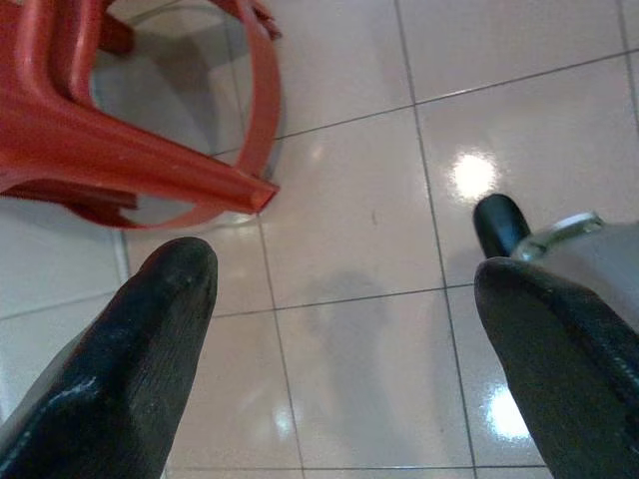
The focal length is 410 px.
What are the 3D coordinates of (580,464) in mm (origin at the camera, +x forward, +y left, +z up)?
(69, -44, -38)

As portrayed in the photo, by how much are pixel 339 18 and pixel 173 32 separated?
1.168ft

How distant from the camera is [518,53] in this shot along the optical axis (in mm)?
598

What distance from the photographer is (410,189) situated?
643 millimetres

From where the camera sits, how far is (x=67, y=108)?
32.9 cm

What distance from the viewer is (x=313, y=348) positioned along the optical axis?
701 mm

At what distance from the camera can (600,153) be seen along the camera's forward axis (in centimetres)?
56.9

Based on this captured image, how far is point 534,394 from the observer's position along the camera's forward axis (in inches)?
3.19

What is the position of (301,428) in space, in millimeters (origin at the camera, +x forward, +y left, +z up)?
(730, 39, -341)

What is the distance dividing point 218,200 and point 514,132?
444mm

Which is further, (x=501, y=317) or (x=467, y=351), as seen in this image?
(x=467, y=351)

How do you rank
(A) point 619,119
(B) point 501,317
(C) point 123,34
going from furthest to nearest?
1. (C) point 123,34
2. (A) point 619,119
3. (B) point 501,317

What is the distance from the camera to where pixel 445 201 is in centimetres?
62.6

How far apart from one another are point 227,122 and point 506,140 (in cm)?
47.8

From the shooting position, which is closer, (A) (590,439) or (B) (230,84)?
(A) (590,439)

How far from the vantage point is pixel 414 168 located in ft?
2.110

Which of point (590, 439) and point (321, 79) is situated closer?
point (590, 439)

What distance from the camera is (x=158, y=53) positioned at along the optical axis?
81.5 cm

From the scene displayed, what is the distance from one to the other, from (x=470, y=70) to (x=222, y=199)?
0.420 meters

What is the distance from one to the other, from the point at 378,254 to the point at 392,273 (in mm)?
38

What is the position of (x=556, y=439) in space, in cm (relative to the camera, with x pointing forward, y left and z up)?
(7.5, -4.3, -3.7)

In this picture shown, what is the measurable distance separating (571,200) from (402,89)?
0.984ft

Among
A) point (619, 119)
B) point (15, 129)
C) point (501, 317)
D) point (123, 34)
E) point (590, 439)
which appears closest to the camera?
point (590, 439)
